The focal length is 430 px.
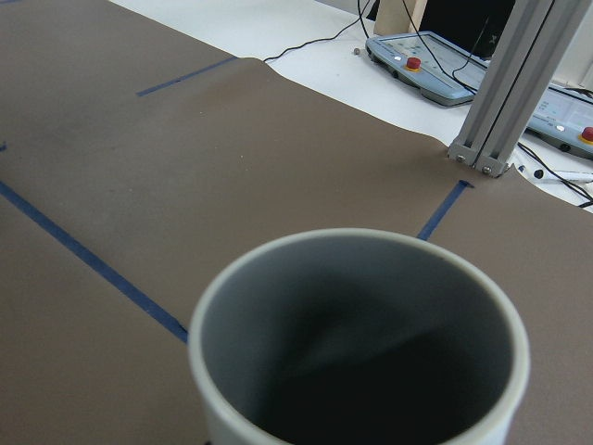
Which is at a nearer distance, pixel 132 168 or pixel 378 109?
pixel 132 168

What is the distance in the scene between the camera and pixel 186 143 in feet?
1.616

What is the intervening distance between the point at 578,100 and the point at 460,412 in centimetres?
99.6

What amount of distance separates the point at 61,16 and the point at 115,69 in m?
0.225

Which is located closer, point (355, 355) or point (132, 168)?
point (355, 355)

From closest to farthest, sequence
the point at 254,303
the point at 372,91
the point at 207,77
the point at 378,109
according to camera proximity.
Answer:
the point at 254,303 < the point at 207,77 < the point at 378,109 < the point at 372,91

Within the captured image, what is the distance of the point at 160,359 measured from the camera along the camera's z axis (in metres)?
0.299

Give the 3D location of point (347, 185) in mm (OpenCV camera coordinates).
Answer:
(55, -39, 469)

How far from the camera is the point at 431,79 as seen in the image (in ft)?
2.906

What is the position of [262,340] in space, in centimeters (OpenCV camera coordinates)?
(-1.2, 4.0, 14.2)

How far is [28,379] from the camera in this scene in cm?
27.7

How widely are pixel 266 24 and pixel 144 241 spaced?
88.2 cm

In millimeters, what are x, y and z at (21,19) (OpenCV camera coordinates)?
(-446, -325, 688)

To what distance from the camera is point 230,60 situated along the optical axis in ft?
2.187

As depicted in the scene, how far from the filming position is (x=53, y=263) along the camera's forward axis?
1.136 ft

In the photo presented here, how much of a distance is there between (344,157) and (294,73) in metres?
0.453

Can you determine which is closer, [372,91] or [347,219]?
[347,219]

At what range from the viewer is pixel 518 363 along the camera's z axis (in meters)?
0.103

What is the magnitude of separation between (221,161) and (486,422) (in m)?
0.418

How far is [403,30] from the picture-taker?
109.4 centimetres

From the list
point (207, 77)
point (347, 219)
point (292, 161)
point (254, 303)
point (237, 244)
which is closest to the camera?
point (254, 303)

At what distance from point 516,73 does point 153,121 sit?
405 millimetres

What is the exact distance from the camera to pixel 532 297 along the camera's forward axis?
38.2 cm
